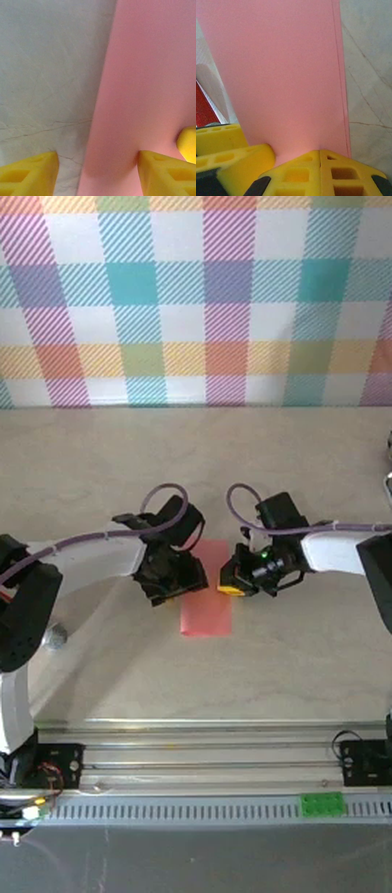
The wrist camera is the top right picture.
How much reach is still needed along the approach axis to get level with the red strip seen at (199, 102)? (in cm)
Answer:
approx. 23.3 centimeters
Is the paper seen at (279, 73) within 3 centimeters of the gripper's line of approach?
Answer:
no
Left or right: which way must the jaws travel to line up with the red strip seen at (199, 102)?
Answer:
left
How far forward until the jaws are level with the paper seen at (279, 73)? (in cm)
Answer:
approx. 1.2 centimeters
